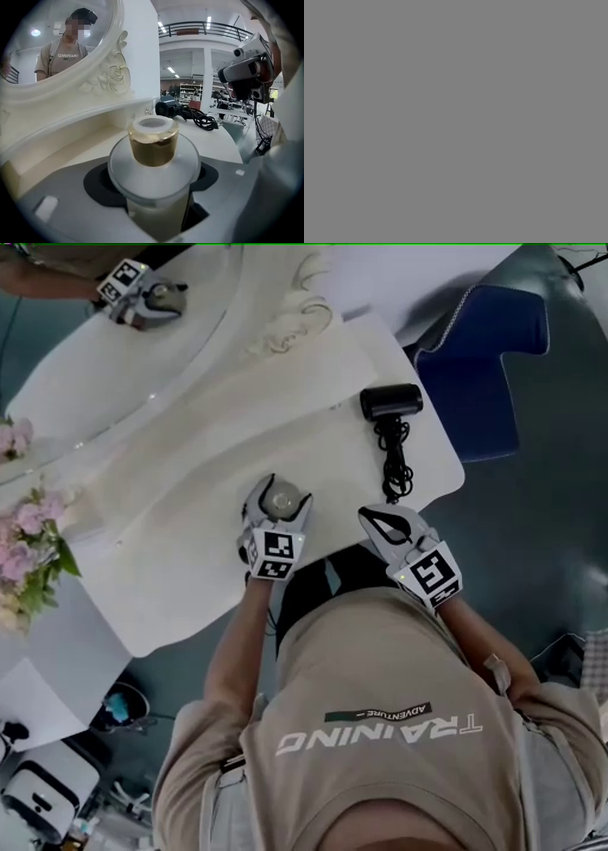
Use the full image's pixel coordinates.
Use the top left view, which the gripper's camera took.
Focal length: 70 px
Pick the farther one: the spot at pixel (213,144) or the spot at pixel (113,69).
the spot at pixel (113,69)
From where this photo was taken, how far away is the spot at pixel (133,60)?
0.325 m
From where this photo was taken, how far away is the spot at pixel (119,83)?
0.258 m
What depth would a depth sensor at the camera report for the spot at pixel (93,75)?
0.169 m
